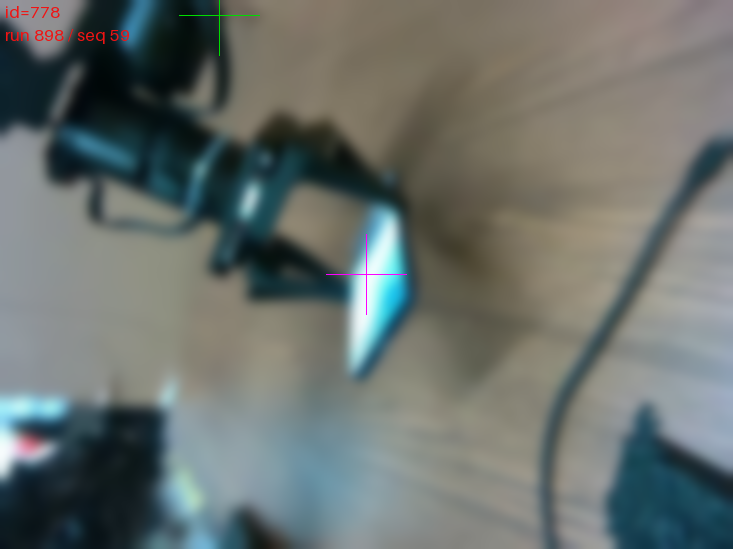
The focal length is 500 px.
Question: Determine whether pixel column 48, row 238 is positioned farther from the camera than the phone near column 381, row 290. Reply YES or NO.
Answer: YES

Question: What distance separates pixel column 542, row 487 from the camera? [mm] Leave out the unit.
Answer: 289

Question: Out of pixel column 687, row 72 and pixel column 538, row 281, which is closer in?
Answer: pixel column 687, row 72

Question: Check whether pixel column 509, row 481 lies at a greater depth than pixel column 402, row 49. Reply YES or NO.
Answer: NO

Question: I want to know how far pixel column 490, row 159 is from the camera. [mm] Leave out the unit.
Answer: 374

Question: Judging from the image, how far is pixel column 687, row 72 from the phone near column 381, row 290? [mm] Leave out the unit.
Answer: 208

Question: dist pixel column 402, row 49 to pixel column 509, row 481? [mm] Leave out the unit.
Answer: 415

